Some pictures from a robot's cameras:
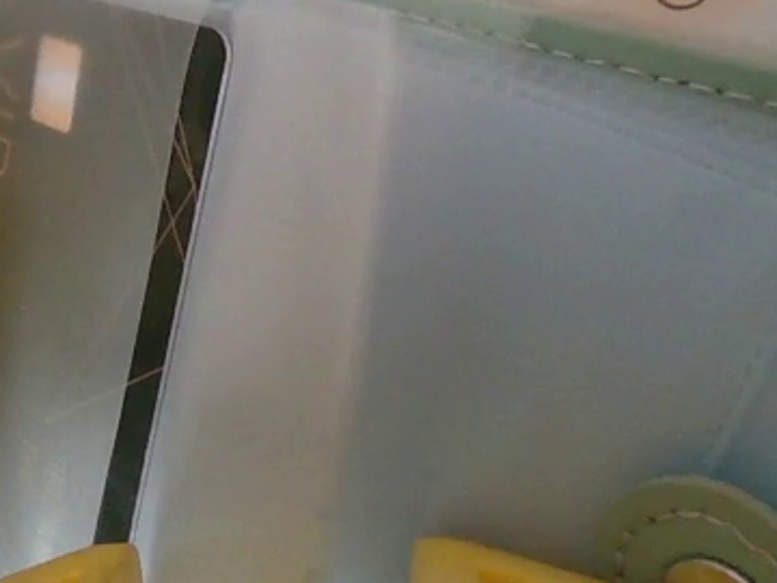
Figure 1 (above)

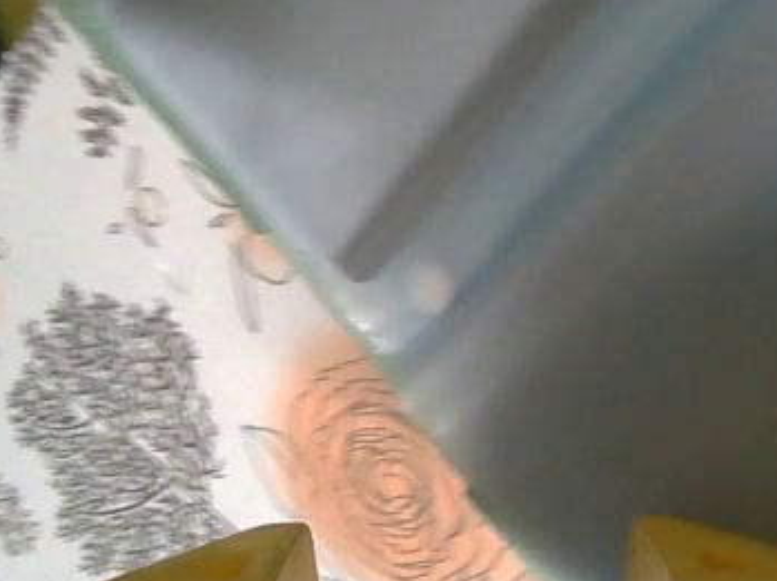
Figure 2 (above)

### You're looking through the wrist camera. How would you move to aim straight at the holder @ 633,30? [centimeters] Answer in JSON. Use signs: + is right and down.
{"right_cm": 1.7, "down_cm": -5.2}

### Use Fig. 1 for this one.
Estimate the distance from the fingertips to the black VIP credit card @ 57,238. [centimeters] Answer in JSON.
{"value_cm": 5.7}

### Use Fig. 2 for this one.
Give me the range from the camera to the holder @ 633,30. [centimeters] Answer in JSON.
{"value_cm": 9.2}

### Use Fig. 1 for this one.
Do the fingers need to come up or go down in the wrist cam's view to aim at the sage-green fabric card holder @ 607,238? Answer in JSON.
{"value": "up"}

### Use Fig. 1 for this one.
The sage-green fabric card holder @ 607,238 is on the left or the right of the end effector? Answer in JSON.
{"value": "right"}

